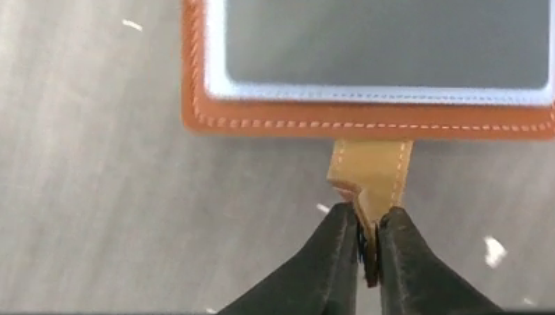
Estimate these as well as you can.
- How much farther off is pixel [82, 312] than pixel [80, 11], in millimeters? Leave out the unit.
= 32
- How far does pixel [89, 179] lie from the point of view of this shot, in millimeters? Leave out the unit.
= 183
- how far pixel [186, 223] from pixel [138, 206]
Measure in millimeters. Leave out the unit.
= 15
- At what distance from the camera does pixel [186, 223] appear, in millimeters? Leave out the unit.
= 190
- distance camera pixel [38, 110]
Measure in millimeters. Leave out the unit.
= 175
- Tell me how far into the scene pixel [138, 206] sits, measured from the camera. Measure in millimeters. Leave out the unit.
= 187
